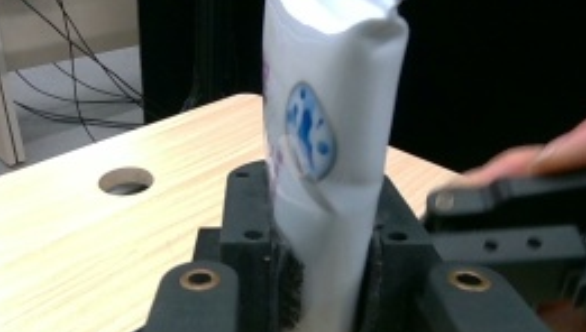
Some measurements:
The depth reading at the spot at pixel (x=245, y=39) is 1476 mm.
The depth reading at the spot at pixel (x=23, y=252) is 349 mm.
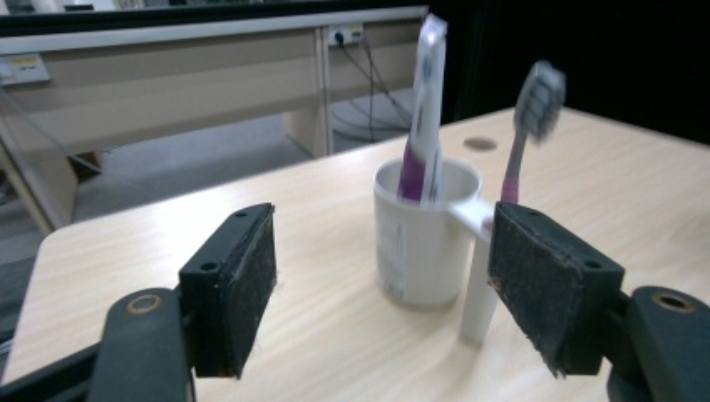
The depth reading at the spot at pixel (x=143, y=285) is 307 mm.
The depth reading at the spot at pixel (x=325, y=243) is 349 mm.
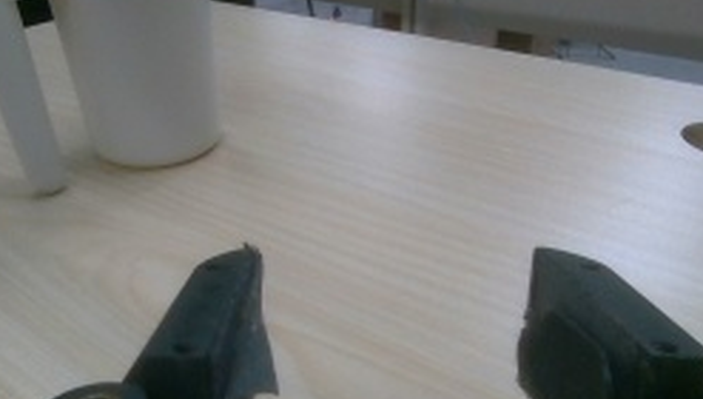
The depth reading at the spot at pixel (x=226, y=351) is 74 mm.
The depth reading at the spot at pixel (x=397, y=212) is 279 mm.
